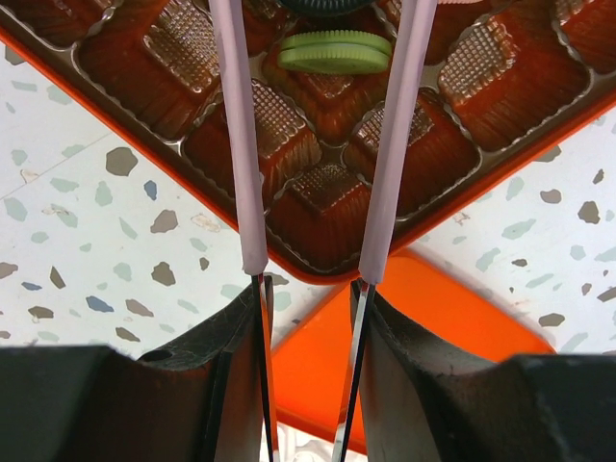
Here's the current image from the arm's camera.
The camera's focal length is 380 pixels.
fingertip approach offset of the orange compartment box at (x=521, y=71) - 7.0 cm
the orange compartment box at (x=521, y=71) left/right from fingers - right by 8.7 cm
